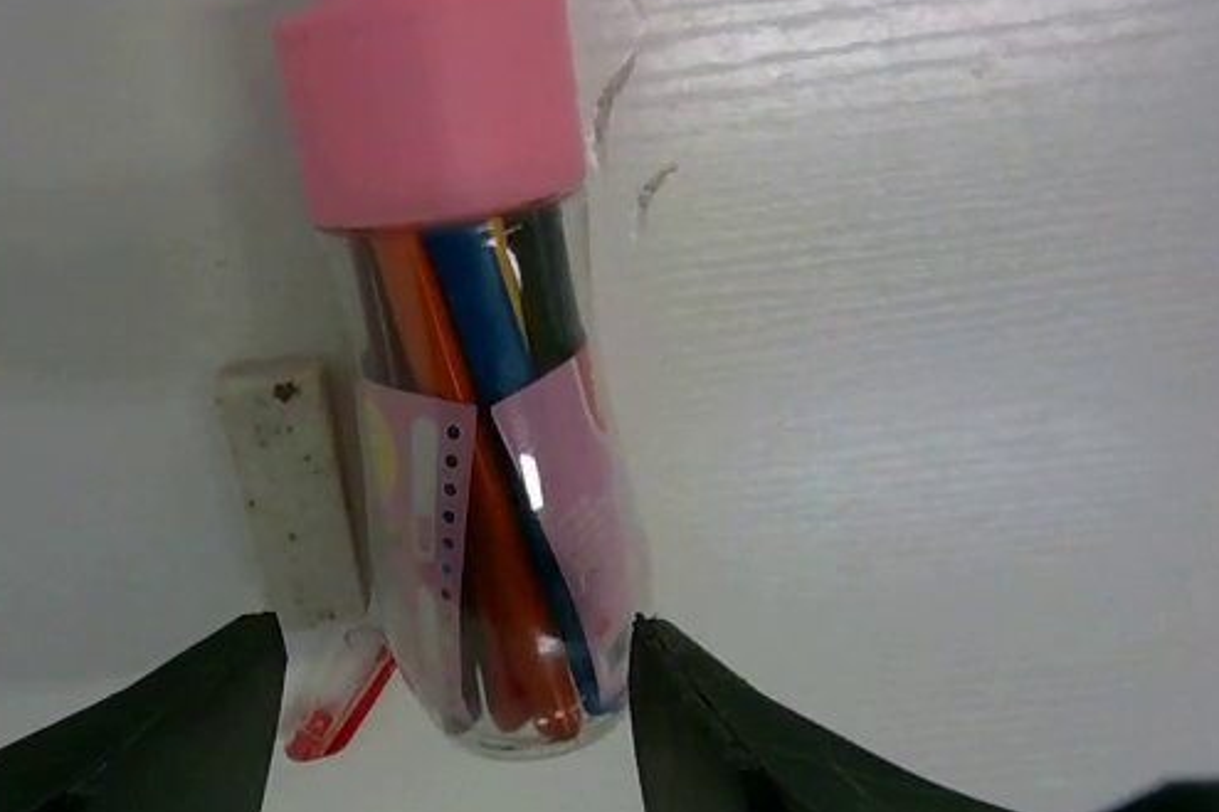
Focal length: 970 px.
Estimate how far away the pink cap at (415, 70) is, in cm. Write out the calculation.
Actual size ≈ 4.1 cm
Endpoints: (286, 86), (571, 51)
Apparent size = √((571 - 286)² + (86 - 51)²) = 287 px
Distance = focal length · actual size / apparent size = 970 · 4.1 / 287 = 13.9 cm
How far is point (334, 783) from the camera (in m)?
0.233
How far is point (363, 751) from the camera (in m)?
0.229
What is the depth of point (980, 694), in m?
0.227
